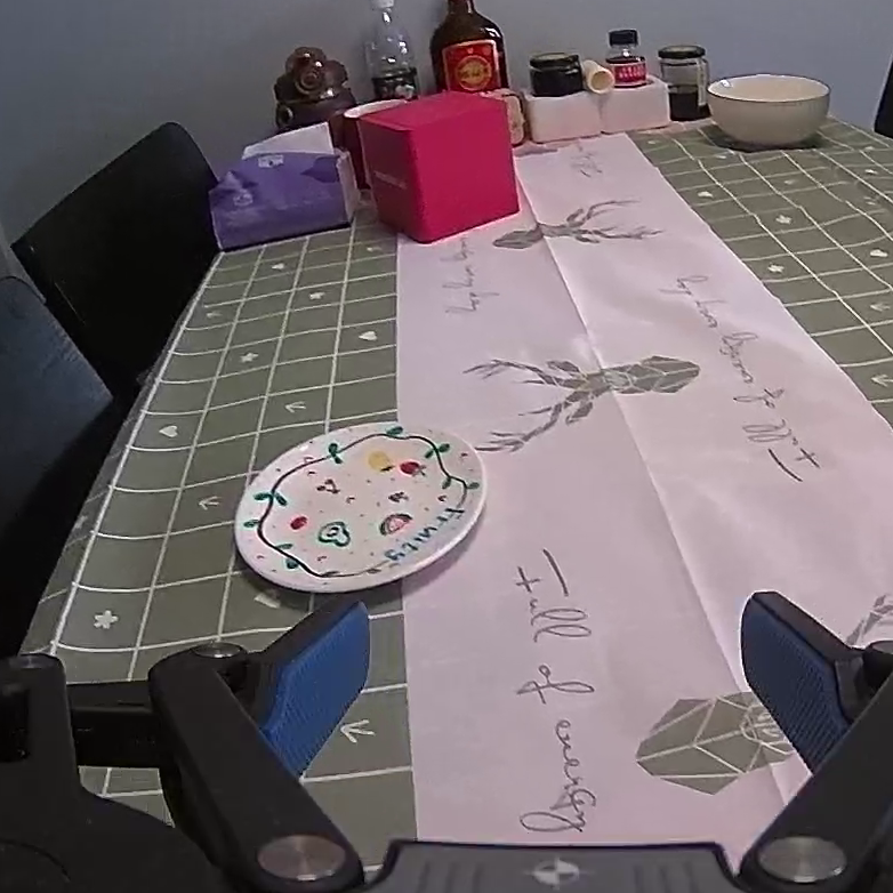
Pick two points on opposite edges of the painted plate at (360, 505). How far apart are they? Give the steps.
True span ~ 14.6 cm
Edges: (235, 539), (483, 476)
Span in pixels = sqrt((483 - 235)**2 + (539 - 476)**2) = 256 px
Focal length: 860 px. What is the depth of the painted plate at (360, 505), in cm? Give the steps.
Depth = focal length * true span / span in pixels = 860 * 14.6 / 256 = 49.0 cm
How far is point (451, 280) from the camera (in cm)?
73.8
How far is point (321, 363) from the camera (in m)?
0.635
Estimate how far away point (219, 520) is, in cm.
48.6
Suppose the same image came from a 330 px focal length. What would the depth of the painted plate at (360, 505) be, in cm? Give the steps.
Depth = focal length * true span / span in pixels = 330 * 14.6 / 256 = 18.8 cm
